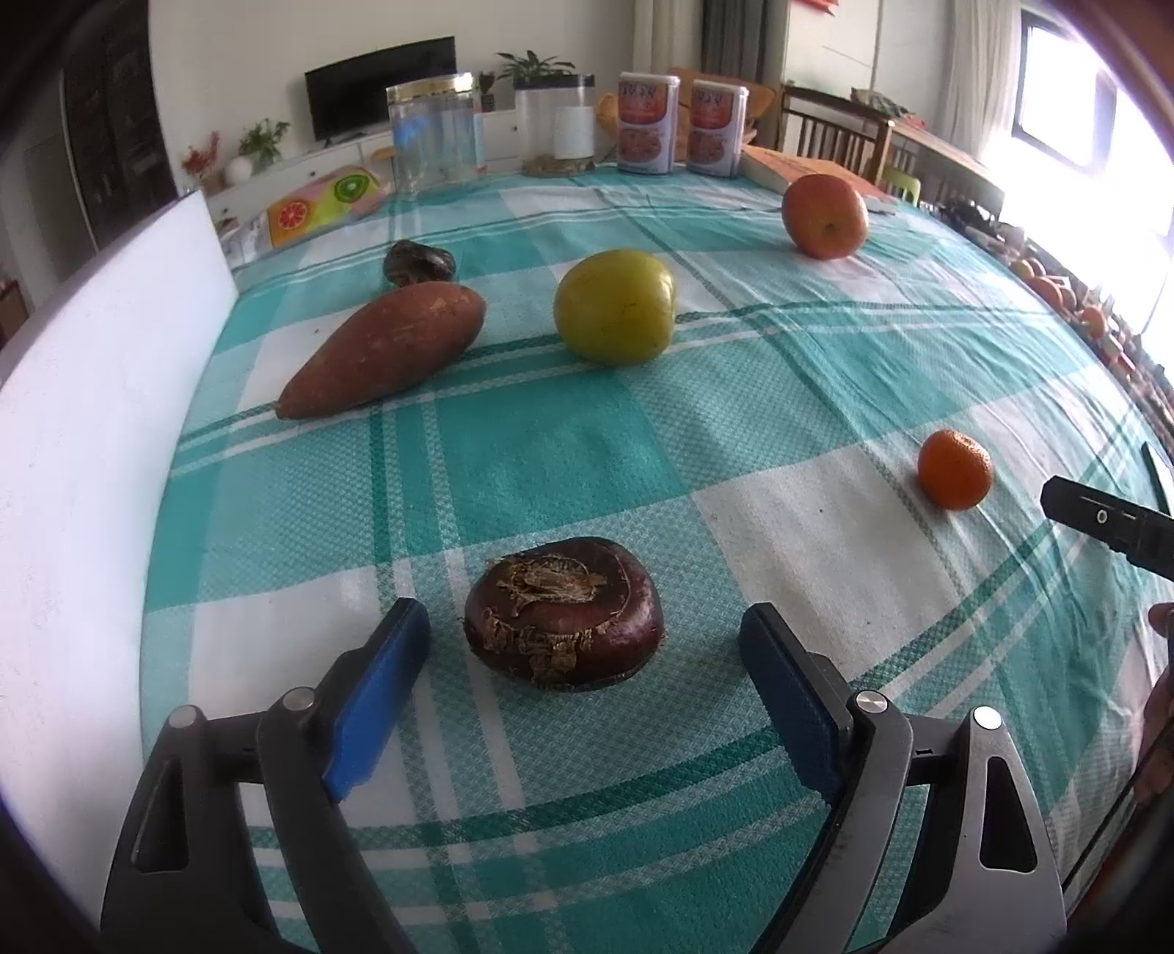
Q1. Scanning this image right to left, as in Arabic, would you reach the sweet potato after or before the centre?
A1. after

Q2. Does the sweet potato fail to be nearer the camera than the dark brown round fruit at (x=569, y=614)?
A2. yes

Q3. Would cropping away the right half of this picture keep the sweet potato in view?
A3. yes

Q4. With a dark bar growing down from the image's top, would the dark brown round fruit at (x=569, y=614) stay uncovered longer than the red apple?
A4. yes

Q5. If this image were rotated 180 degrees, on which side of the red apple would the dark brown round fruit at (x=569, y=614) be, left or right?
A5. right

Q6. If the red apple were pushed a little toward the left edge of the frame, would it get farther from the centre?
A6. no

